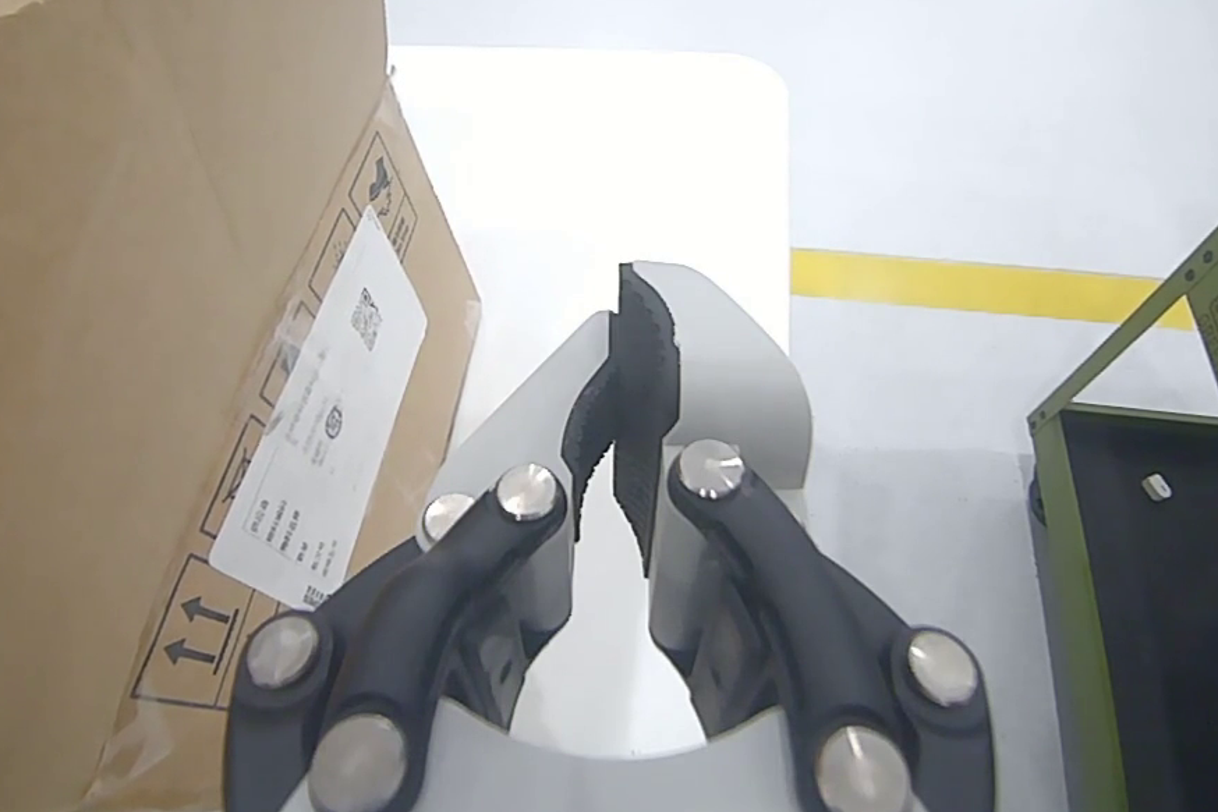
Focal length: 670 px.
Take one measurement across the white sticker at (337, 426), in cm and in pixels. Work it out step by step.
True size ≈ 12.7 cm
Edge pixels: (264, 593), (404, 273)
Apparent size = √((404 − 264)² + (593 − 273)²) = 349 px
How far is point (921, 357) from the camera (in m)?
1.037
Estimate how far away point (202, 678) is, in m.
0.172
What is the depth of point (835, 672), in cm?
6.6
